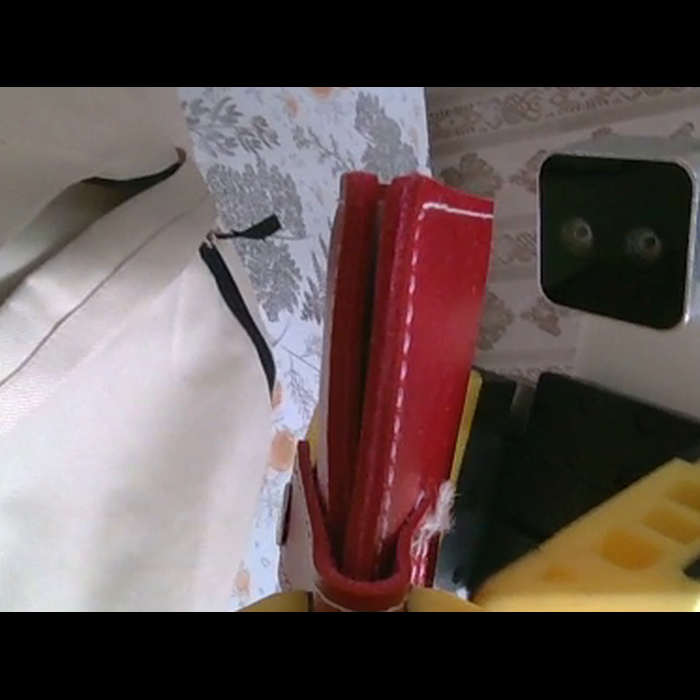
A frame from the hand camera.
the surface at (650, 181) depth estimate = 163 mm
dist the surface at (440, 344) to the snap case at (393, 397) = 11 mm
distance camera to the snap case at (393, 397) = 75 mm
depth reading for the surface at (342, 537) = 79 mm
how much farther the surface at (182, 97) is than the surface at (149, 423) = 88 mm
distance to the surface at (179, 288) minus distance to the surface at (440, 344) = 265 mm
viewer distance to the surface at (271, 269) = 488 mm
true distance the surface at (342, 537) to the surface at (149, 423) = 268 mm
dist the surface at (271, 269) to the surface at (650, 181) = 346 mm
